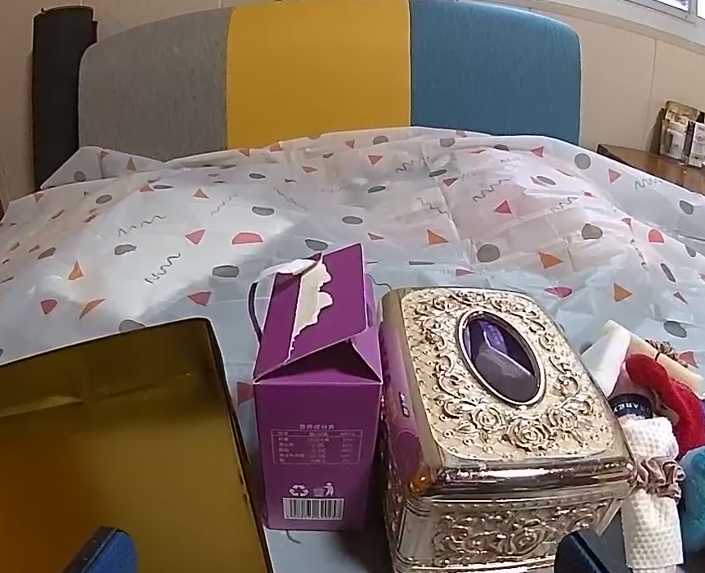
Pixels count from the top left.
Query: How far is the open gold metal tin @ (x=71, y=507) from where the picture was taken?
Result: 11.0 inches
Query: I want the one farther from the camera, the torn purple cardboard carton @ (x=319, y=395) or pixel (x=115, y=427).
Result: pixel (x=115, y=427)
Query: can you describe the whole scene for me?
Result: a few containers sit in front of a bed with a grey, yellow and blue headboard. there's an open gold box, a torn purple carton and a shiny ornate box with a dark oval on its lid, plus some bundled fabric items on the right. the bed is covered with a pale sheet printed with colourful shapes and squiggles.
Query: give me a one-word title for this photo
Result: bedroom
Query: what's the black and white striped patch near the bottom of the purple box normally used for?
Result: scanning to identify the product
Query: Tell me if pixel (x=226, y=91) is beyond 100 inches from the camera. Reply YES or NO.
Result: NO
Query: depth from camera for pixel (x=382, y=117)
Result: 39.7 inches
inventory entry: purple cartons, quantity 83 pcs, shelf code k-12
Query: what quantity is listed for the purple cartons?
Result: the listed quantity is 83 pcs.
